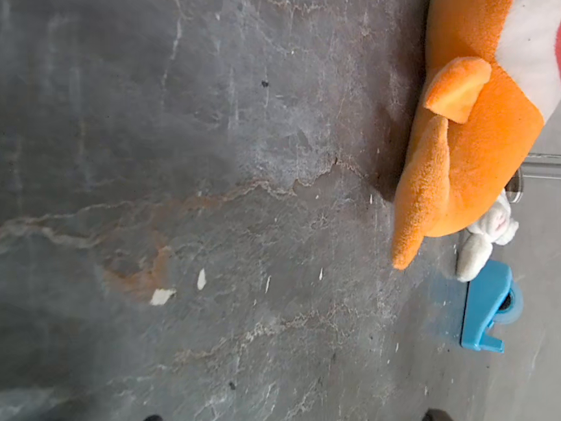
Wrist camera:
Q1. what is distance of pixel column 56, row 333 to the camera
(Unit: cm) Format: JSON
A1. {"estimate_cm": 8.9}

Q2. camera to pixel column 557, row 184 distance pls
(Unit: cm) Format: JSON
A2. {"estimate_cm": 88.1}

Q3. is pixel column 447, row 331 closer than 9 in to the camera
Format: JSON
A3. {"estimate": false}

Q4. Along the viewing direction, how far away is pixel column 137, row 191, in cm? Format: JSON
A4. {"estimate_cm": 10.2}

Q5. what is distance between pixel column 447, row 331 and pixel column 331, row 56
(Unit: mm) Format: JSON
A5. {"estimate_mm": 316}

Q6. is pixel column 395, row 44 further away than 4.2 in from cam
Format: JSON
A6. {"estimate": true}

